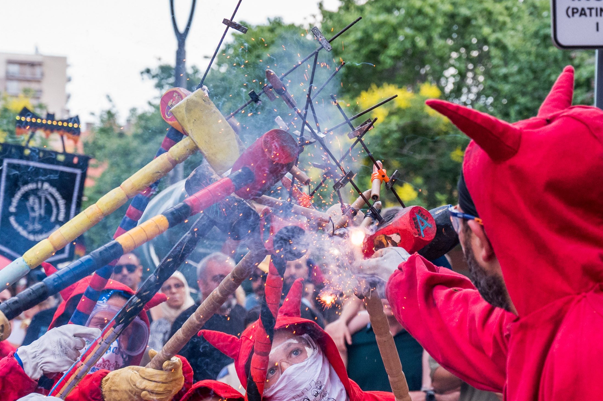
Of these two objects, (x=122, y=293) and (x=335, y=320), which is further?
(x=335, y=320)

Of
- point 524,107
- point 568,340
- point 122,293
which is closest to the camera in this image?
point 568,340

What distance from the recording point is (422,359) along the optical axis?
19.2 feet

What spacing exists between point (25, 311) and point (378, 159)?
4.01 feet

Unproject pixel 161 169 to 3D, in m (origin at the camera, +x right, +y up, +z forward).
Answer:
(-0.45, 0.10, 3.53)

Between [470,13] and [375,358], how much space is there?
20.9 meters

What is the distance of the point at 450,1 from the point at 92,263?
22997 mm

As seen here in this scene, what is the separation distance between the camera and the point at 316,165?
3664mm

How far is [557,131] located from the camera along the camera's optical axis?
86.8 inches

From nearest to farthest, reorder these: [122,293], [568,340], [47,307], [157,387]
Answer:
[568,340] → [157,387] → [122,293] → [47,307]

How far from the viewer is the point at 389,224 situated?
10.7ft

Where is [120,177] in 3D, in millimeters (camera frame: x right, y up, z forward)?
(-1379, 172, 8388)

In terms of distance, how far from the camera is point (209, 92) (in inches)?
153

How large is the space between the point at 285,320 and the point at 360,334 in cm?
169

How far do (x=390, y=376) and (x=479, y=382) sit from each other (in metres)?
0.72

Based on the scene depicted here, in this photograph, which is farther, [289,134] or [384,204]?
[384,204]

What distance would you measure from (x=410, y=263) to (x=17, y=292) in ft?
7.44

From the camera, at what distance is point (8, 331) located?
297cm

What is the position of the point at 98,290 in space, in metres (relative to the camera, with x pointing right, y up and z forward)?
(-0.80, -0.35, 4.35)

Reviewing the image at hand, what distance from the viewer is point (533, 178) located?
2.18 m

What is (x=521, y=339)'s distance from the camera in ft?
7.43

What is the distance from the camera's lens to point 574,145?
2.18 metres

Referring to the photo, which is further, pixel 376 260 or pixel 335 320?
pixel 335 320
